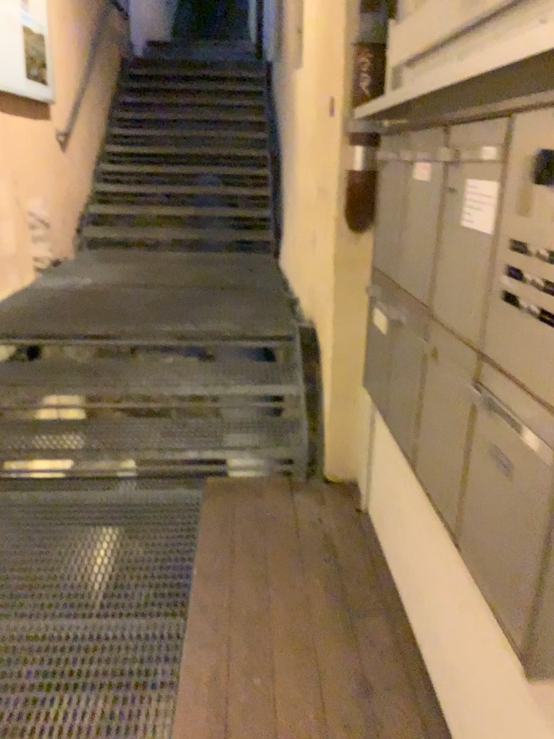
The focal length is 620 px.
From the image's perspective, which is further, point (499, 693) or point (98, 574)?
point (98, 574)

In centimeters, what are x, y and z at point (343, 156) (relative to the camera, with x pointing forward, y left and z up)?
(214, -23, 71)

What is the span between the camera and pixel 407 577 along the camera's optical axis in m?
1.85

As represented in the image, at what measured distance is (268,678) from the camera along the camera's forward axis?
5.27ft

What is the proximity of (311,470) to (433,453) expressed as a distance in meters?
1.32

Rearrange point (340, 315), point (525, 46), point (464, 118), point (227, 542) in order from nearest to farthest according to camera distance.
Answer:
point (525, 46)
point (464, 118)
point (227, 542)
point (340, 315)

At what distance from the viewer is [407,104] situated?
58.6 inches

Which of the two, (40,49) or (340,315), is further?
(40,49)

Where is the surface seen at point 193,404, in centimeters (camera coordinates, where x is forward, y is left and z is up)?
(272, 36, -19)

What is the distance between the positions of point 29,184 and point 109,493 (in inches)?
97.4

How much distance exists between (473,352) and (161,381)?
6.34 feet

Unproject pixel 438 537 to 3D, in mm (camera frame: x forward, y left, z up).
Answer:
(1491, -393, -423)

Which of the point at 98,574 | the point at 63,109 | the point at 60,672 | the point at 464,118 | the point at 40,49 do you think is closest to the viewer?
the point at 464,118

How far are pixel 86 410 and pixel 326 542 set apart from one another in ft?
3.95

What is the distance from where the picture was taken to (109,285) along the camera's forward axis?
388 centimetres

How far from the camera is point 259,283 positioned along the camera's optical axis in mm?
4160

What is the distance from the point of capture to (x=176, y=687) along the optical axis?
5.21 feet

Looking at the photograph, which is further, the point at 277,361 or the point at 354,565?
the point at 277,361

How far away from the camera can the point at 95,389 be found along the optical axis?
9.09 feet

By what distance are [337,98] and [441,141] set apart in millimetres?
1011

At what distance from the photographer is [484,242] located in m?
1.05

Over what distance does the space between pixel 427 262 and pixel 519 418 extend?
57cm

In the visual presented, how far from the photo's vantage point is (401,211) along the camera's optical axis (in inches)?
63.9
